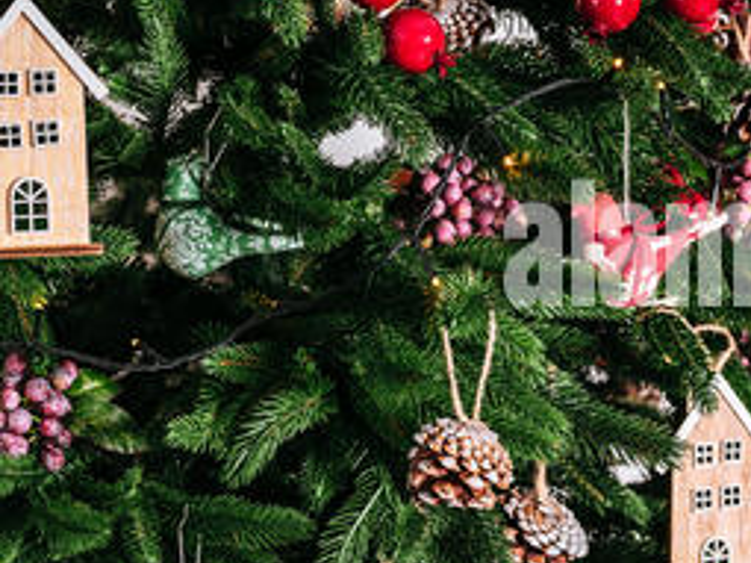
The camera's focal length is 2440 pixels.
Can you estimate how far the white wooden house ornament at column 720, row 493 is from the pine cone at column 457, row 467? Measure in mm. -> 164 millimetres
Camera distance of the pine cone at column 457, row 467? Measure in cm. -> 105.8 centimetres
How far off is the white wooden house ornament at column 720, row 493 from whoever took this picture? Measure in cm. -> 117.1 centimetres
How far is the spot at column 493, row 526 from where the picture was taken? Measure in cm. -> 113.4 centimetres
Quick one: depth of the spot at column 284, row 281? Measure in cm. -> 113.8 centimetres
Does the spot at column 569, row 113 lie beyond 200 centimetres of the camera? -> No
